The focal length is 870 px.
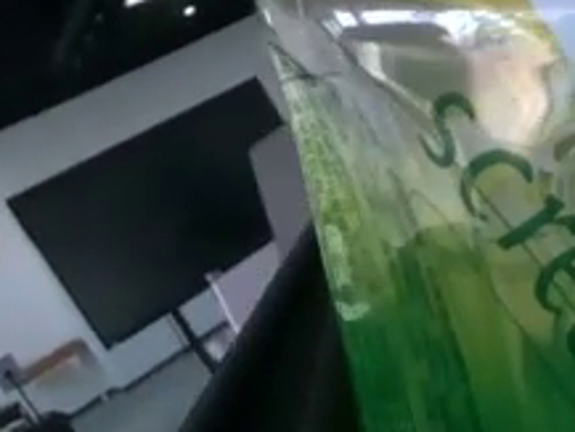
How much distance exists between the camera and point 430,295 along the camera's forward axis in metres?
0.077

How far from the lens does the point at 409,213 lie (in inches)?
2.99

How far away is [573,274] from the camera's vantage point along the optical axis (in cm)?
7.0

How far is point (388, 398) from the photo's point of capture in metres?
0.087

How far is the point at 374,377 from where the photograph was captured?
3.43 inches
